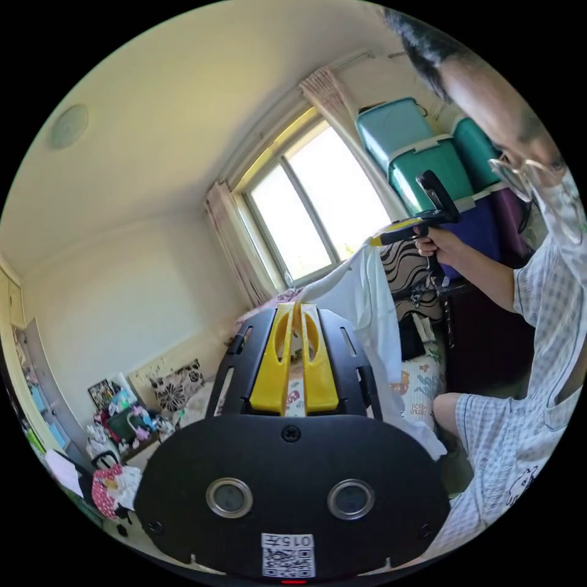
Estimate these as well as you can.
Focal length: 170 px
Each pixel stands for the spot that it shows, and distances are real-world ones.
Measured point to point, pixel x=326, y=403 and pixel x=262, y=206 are 2.55m apart.
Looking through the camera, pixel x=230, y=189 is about 2.10m away.
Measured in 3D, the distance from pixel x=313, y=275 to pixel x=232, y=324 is 1.36m.
